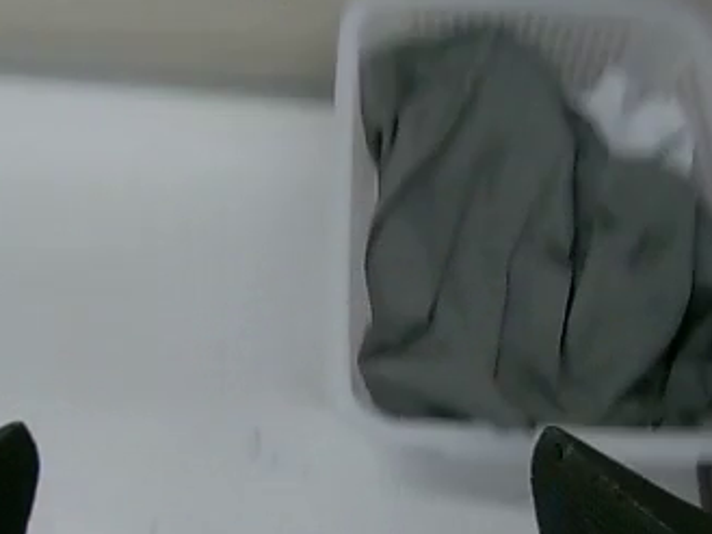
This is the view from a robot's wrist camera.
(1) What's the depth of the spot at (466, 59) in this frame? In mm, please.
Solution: Looks like 624 mm.
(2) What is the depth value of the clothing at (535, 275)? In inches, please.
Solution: It's roughly 21.6 in from the lens.
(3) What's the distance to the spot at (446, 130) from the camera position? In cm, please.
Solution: 60.1 cm.
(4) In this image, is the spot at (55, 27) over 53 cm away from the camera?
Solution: Yes
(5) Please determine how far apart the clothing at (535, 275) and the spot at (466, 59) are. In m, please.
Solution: Best guess: 0.175 m.
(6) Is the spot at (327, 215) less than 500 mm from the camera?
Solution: No
